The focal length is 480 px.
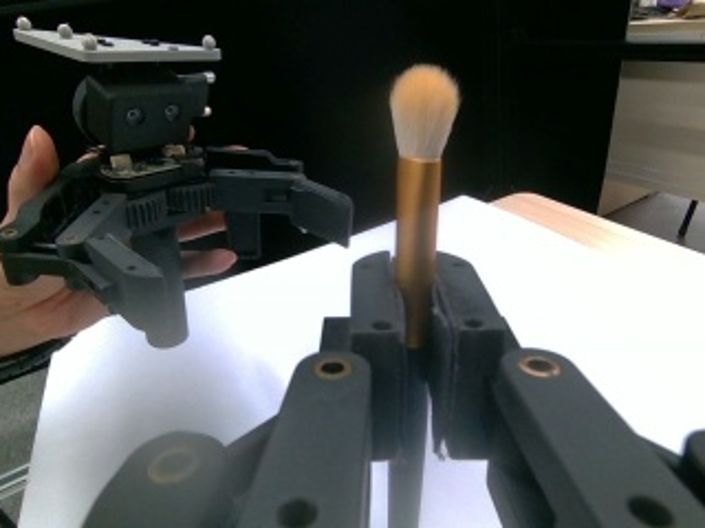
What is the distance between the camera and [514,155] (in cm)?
147.5

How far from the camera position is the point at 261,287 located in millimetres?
505

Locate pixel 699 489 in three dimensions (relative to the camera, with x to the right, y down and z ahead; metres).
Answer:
(0.037, 0.024, 0.050)

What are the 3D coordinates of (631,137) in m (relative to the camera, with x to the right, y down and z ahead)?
(0.902, -0.410, 1.512)

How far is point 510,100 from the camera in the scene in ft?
4.650

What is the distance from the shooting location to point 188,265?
0.914 ft

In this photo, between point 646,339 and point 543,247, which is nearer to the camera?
point 646,339

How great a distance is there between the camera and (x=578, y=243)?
1.706 feet

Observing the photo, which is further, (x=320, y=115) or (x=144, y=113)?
(x=320, y=115)

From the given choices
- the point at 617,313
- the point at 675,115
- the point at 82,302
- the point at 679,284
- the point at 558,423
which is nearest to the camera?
the point at 558,423

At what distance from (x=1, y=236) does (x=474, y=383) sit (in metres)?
0.175

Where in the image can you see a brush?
[419,188]

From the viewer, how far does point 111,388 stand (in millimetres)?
398

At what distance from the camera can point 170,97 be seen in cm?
22.8

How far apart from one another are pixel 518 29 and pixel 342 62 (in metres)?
0.595

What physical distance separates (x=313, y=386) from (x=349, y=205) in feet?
0.577

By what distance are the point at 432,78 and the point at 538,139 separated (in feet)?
4.729

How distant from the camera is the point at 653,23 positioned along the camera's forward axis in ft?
4.180
